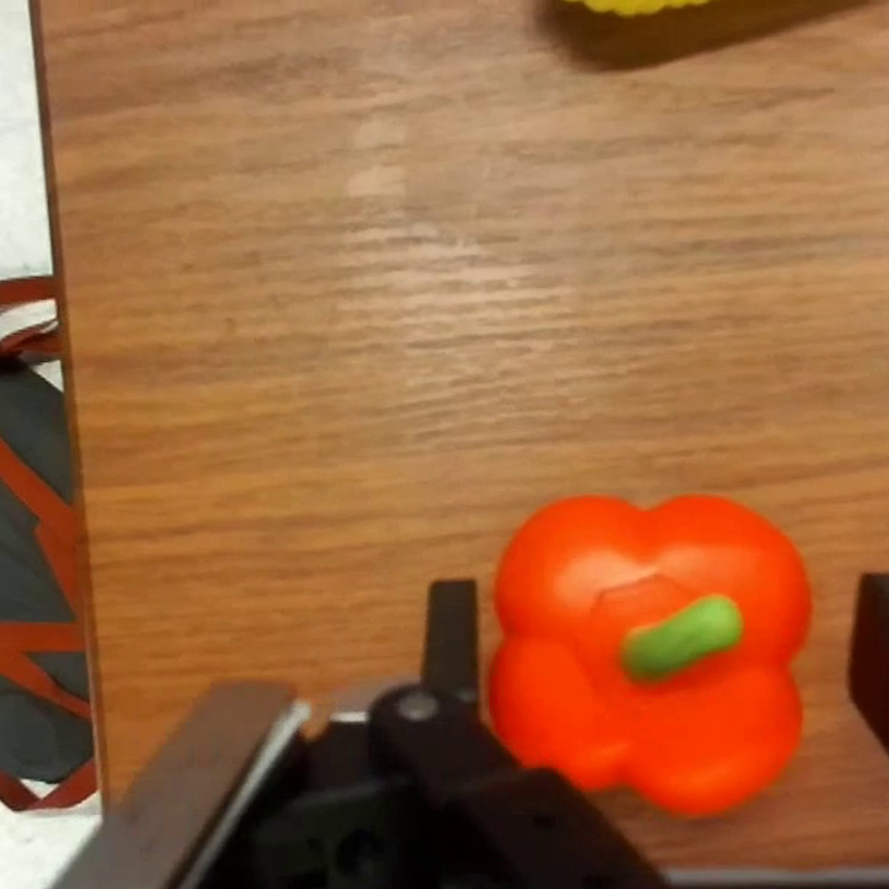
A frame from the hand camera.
1. Is the pepper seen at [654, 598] narrower than a width of 2 cm?
Options: Yes | No
No
2. Does the pepper need to be pushed right or left to be horizontally centred in the photo?
Options: left | right
left
